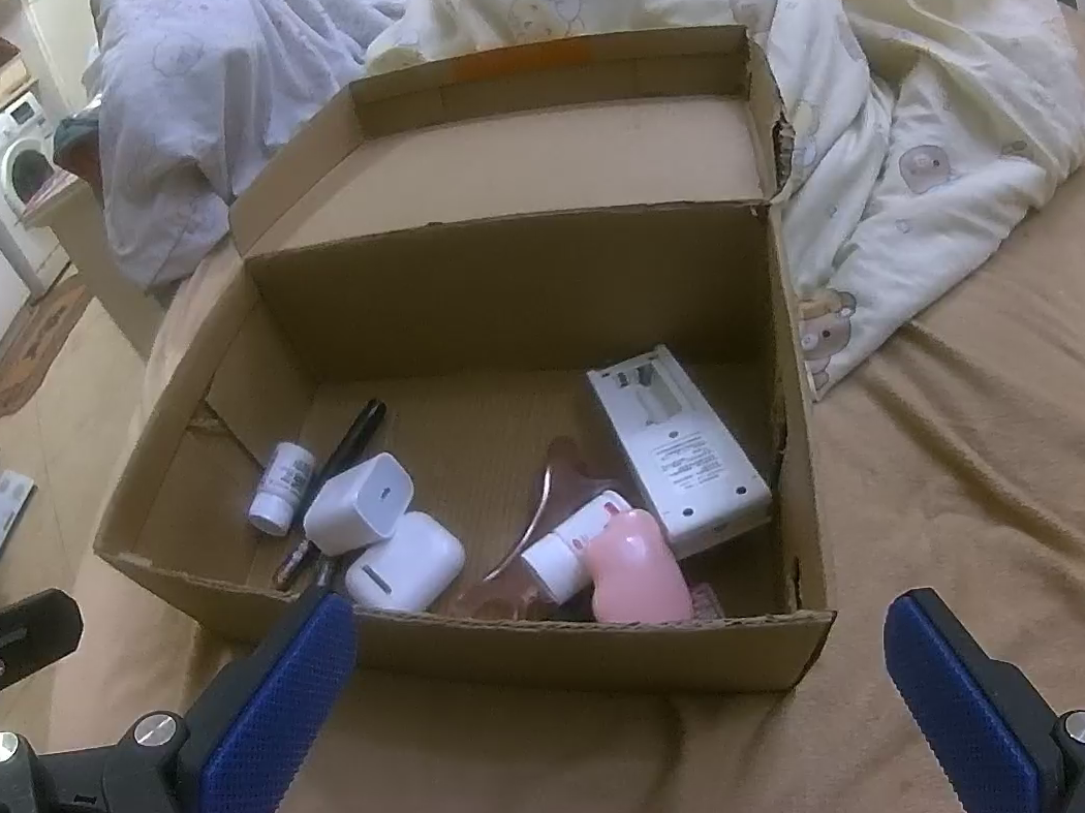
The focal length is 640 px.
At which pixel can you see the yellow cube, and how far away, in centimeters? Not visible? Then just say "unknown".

unknown

How far back from the lens is the white charger cube? Reply in plain English. Not visible? Then just say "unknown".

The z-distance from the camera to the white charger cube is 26.9cm.

Locate the open cardboard box and estimate the distance from the camera (centimeters). Not visible? Then just say "unknown".

(526,654), 19.7cm

I want to know how far the white earbud case is from the camera. Reply in plain English. Not visible? Then just say "unknown".

From where the picture was taken, the white earbud case is about 26.6cm away.

